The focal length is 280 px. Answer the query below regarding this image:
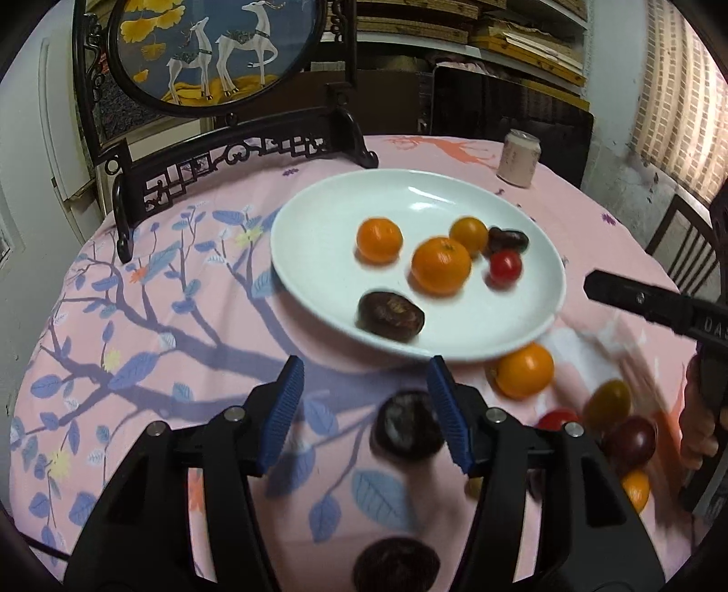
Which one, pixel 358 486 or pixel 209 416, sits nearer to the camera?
pixel 358 486

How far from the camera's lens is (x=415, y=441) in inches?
4.87

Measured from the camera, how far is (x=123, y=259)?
0.244m

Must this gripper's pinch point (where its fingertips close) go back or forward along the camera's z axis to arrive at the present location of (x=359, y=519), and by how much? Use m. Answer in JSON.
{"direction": "back", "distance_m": 0.023}

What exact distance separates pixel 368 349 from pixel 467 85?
114.9 centimetres

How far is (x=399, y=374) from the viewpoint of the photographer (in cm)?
17.1

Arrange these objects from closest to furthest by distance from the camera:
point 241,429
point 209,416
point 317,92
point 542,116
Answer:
point 241,429 → point 209,416 → point 317,92 → point 542,116

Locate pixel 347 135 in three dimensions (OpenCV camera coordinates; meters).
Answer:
(-0.026, -0.245, 0.402)

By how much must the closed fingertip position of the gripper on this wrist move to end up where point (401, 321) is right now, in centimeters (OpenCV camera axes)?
(2.2, -1.6, 3.4)

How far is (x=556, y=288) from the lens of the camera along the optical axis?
7.36 inches

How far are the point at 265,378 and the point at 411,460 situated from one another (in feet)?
0.330

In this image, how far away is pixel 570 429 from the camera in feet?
0.200

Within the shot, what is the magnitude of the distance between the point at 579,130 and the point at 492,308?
69.16 inches

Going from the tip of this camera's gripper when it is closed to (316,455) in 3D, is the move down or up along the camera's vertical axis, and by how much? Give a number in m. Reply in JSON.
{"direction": "down", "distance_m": 0.057}

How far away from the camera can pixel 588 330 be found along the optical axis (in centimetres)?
19.3

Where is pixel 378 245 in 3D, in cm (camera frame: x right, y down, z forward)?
(1.1, -3.4, 21.6)

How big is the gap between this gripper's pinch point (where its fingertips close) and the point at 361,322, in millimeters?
49

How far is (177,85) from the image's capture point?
21.8 cm

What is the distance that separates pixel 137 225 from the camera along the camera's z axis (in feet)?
0.966

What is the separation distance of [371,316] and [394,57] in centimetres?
122.4

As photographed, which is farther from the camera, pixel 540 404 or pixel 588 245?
pixel 588 245

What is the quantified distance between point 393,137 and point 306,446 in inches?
23.08

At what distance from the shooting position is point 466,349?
0.561 ft

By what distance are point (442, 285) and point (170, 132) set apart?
1192 millimetres

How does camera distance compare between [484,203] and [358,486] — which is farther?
[484,203]

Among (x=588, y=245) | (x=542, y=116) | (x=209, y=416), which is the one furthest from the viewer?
(x=542, y=116)

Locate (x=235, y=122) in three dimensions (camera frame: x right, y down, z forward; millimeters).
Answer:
(-176, -227, 303)
